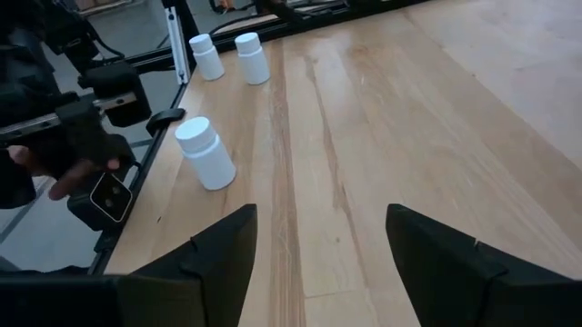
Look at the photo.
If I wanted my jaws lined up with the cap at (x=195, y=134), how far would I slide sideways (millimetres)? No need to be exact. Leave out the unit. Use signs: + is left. 102
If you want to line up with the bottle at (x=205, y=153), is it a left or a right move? left
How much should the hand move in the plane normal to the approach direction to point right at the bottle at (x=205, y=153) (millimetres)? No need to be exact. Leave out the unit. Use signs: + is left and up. (96, -34)
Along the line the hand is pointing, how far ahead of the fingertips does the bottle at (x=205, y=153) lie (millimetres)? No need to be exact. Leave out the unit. 177
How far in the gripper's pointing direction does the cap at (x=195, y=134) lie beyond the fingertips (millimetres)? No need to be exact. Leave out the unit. 174
